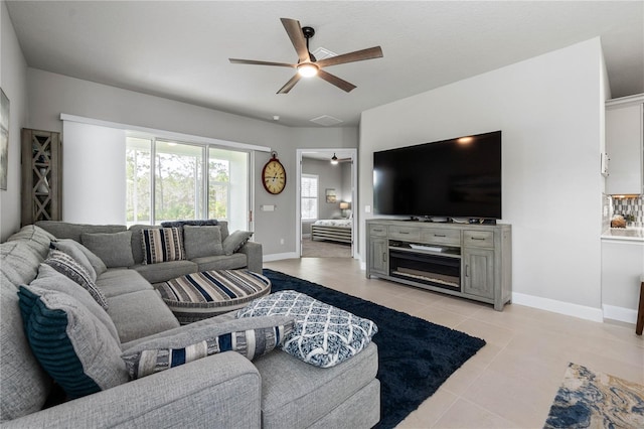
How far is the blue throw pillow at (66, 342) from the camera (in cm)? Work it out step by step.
Edge pixels: (23, 285), (101, 391)
Actual size ≈ 34.9 cm
Apparent size = sqrt((101 - 23)^2 + (391 - 285)^2) = 132 px
Focal length ≈ 300 px
Depth = focal length * actual size / apparent size = 300 * 34.9 / 132 = 79.3 cm
